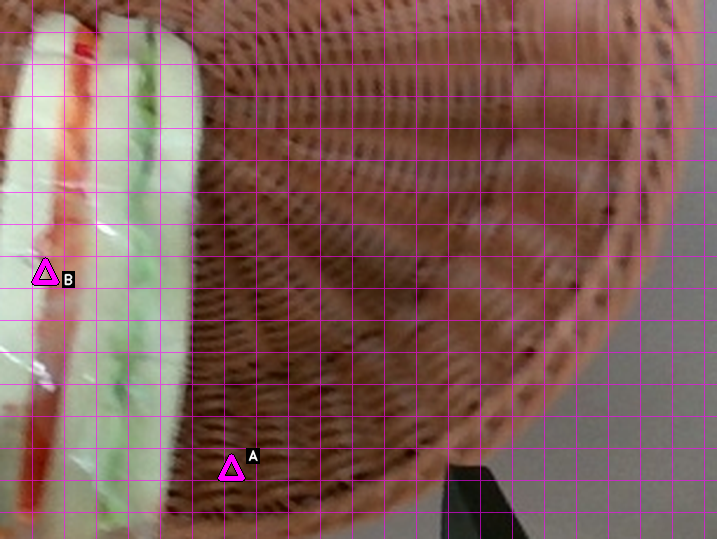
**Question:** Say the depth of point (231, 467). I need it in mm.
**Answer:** 306 mm

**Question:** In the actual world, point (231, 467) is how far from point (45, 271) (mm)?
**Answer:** 116 mm

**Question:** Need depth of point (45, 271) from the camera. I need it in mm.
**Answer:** 215 mm

